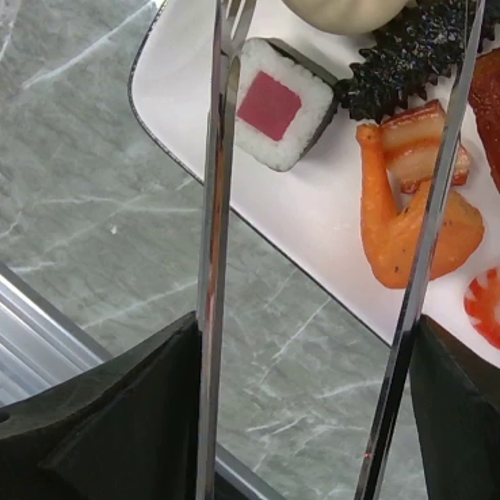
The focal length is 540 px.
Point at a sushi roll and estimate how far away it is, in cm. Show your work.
Pixel: (286, 103)
Endpoints: (243, 149), (304, 56)
Size in the image = sqrt((304 - 243)^2 + (149 - 56)^2) = 111 px
Physical size ≈ 4.4 cm
Depth = focal length * physical size / size in the image = 540 * 4.4 / 111 = 21.4 cm
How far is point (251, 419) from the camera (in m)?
0.323
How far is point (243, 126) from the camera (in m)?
0.215
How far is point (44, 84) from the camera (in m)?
0.267
